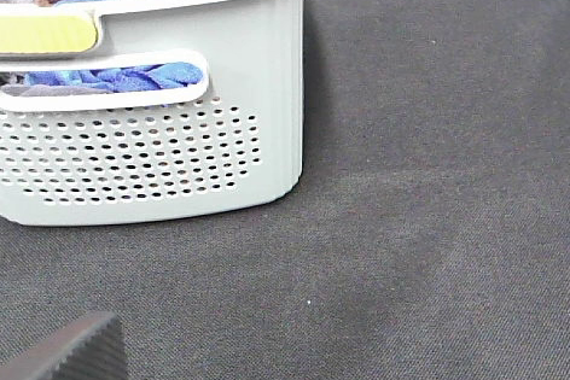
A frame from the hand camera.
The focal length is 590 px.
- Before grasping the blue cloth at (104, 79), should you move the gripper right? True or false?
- false
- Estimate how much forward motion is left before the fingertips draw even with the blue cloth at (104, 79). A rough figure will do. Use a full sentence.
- The forward offset of the blue cloth at (104, 79) from the gripper's fingertips along the gripper's pointing direction is 12 inches.
